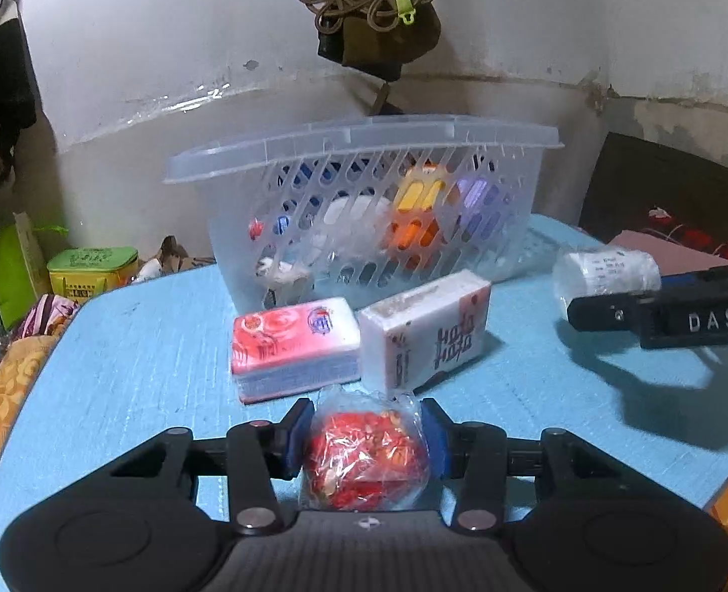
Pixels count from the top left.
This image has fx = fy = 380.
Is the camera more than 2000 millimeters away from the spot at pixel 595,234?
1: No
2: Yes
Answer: 1
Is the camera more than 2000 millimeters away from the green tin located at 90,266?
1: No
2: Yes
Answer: 1
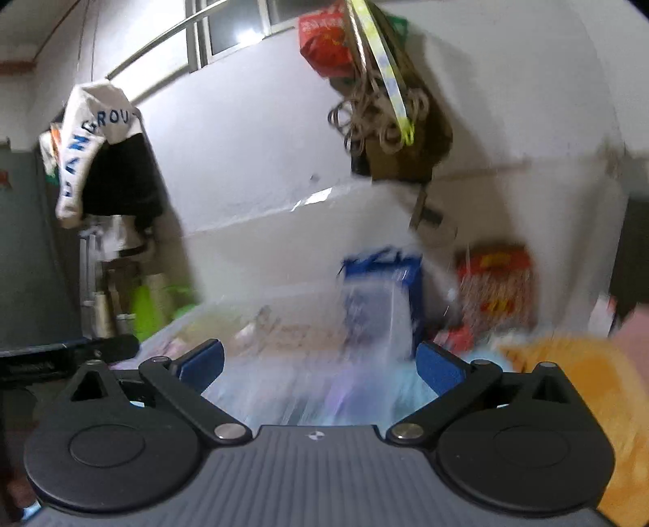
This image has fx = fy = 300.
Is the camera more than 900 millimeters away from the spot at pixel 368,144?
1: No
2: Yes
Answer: 1
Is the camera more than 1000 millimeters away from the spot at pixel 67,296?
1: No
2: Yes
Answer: 2
